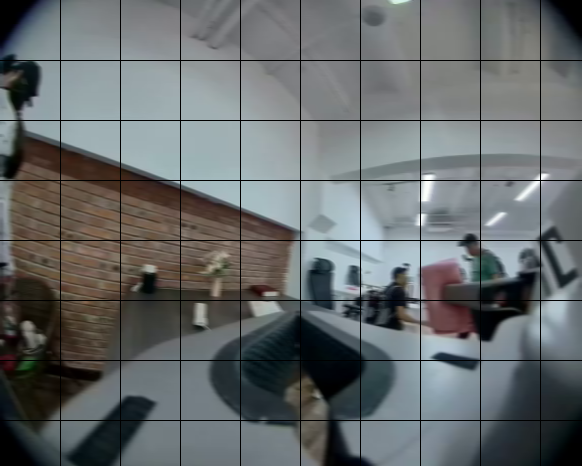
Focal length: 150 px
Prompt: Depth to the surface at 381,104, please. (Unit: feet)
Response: ~4.6 feet

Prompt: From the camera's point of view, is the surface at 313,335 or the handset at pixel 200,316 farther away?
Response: the handset at pixel 200,316

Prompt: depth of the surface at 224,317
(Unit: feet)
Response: ~2.1 feet

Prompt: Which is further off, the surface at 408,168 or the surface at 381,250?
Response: the surface at 381,250

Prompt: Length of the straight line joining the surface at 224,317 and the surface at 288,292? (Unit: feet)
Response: ~3.4 feet

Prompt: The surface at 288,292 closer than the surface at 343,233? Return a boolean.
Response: true

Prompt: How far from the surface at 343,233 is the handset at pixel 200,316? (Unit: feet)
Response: ~7.8 feet

